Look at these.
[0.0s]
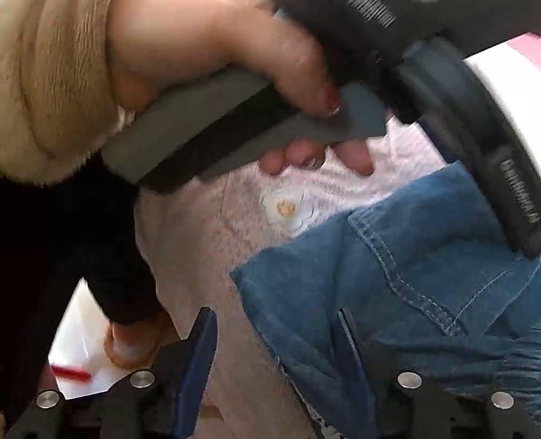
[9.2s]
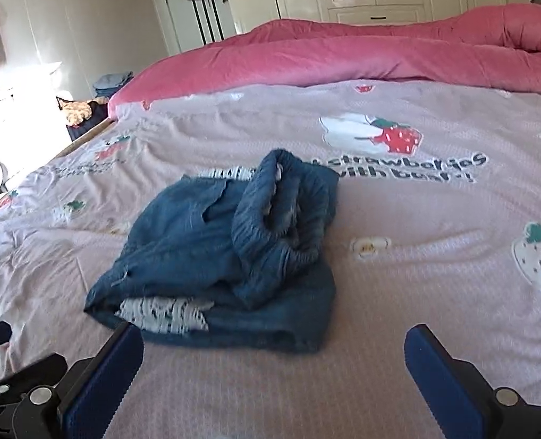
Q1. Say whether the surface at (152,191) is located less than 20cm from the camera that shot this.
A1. No

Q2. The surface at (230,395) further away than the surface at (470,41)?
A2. No

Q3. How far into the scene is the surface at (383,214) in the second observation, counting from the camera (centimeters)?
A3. 29.3cm, roughly.

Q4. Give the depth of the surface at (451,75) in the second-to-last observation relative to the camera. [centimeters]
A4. Around 8.1cm.

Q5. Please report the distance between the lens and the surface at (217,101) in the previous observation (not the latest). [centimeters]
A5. About 11.2cm from the camera.

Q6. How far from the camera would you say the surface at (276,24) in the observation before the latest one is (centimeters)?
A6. Maybe 9.3cm.

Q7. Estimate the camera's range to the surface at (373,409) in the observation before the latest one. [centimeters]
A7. Maybe 6.7cm.

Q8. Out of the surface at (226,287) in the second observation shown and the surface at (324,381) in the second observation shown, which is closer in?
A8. Closer: the surface at (324,381) in the second observation shown

